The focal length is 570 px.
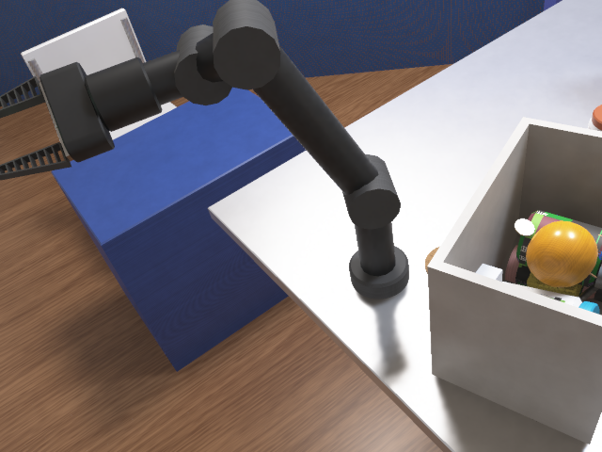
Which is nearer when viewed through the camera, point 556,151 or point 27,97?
point 27,97

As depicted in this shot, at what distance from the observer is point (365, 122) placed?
48.34 inches

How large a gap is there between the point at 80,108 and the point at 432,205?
0.602m

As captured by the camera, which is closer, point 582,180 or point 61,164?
point 61,164

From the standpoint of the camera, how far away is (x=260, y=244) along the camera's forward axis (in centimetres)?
101.8

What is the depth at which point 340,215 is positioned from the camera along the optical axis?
103.5 cm

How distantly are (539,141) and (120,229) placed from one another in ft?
3.794

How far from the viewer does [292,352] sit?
6.455ft

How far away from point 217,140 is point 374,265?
1.082 m

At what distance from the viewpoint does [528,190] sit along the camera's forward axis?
2.783 feet

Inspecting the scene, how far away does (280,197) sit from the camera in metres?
1.101

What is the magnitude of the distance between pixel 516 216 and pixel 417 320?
22.4 cm

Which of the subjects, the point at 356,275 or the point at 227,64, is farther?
the point at 356,275

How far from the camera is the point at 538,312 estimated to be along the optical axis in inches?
22.63

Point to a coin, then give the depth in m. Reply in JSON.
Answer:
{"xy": [524, 227], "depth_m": 0.733}

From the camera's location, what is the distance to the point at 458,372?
0.735 meters

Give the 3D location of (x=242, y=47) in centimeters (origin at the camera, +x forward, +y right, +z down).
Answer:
(59.0, -6.0, -18.3)

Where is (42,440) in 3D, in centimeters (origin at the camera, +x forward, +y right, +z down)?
(189.6, -85.2, 70.6)
